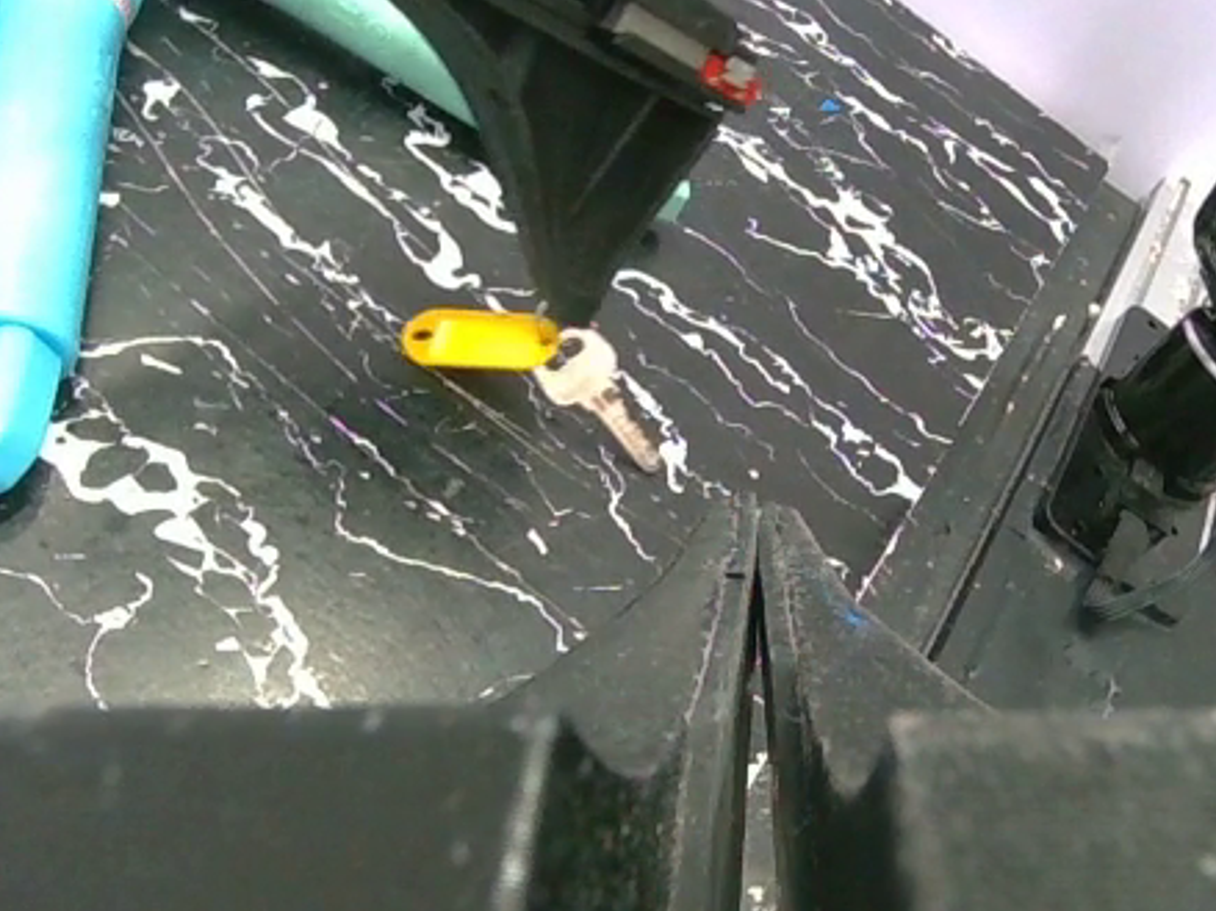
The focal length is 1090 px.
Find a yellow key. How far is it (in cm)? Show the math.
Location: (441, 339)
Edges: (403, 340), (558, 340)
Size in pixels = 558 - 403 = 155 px
True size ≈ 4.8 cm
Depth = focal length × true size / size in pixels = 1090 × 4.8 / 155 = 33.8 cm
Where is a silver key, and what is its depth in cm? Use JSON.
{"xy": [583, 372], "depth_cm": 36.4}
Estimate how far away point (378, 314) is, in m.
0.344
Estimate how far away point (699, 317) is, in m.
0.415
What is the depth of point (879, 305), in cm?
47.5
